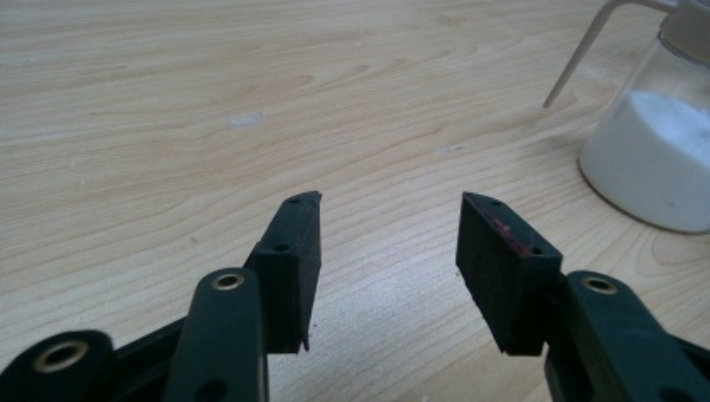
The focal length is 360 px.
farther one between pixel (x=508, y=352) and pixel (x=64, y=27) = pixel (x=64, y=27)
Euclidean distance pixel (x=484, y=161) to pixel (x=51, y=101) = 26.4 cm
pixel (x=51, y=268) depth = 14.2 cm
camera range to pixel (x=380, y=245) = 16.3 cm
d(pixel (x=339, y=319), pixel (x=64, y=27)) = 33.2 cm
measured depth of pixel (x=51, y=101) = 22.0 cm
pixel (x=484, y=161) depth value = 21.4 cm
